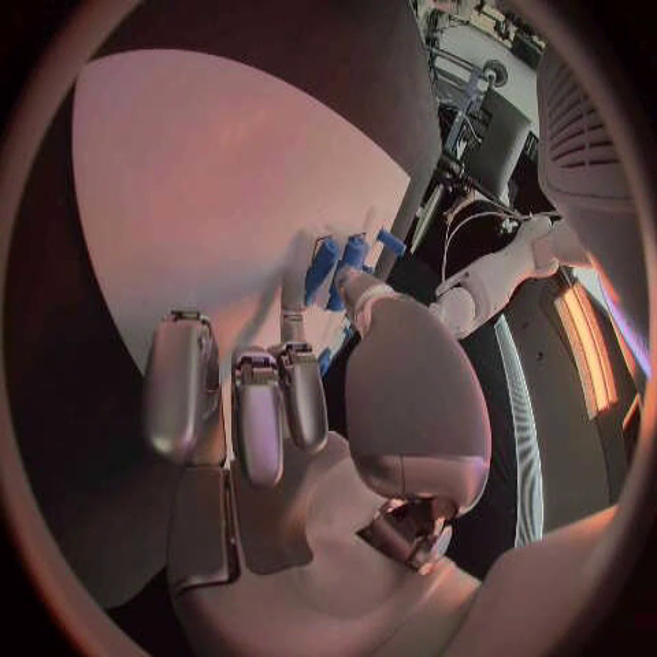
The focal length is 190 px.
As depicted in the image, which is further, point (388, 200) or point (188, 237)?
point (388, 200)

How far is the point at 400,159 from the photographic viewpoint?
7.50 inches

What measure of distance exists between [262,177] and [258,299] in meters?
0.063

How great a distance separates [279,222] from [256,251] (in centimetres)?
2.0

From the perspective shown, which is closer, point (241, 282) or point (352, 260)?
point (241, 282)

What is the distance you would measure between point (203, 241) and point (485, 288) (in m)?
0.464

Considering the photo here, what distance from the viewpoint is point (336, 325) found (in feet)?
1.044

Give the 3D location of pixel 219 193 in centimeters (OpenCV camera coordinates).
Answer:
(-4.4, -4.6, 6.3)

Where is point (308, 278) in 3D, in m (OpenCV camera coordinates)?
(-0.012, -0.032, 0.145)

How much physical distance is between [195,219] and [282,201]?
50 millimetres

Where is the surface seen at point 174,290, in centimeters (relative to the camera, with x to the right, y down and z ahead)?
(-6.7, -1.3, 6.6)

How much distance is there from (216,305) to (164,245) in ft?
0.137

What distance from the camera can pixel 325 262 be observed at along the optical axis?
0.134 meters

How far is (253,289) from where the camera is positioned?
112mm

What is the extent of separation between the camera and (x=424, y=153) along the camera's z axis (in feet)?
0.893

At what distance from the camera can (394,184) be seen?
0.212 m

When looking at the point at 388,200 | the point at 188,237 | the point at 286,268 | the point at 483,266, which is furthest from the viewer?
the point at 483,266

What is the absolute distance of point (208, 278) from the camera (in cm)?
8.0

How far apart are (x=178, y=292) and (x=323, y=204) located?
0.104 metres

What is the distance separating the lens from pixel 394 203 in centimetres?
25.0

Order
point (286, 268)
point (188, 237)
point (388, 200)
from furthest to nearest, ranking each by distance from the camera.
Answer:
1. point (388, 200)
2. point (286, 268)
3. point (188, 237)

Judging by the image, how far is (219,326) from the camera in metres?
0.101

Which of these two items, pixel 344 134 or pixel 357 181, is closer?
pixel 344 134
